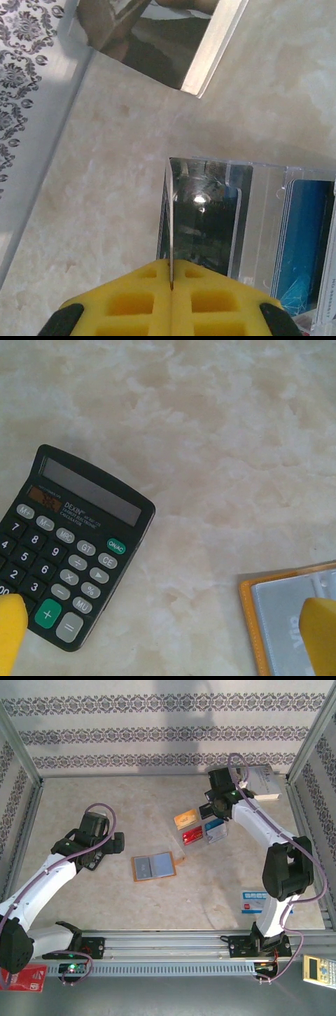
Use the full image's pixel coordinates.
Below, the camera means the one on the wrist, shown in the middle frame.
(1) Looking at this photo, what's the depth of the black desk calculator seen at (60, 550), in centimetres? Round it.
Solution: Somewhere near 23 centimetres.
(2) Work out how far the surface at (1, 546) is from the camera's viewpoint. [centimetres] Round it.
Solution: It's 23 centimetres away.
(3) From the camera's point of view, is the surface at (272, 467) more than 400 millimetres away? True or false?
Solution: false
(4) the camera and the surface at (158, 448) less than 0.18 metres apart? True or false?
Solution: false
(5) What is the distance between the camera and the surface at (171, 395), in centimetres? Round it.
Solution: It's about 31 centimetres away.
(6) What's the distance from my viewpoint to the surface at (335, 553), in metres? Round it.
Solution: Around 0.27 metres.
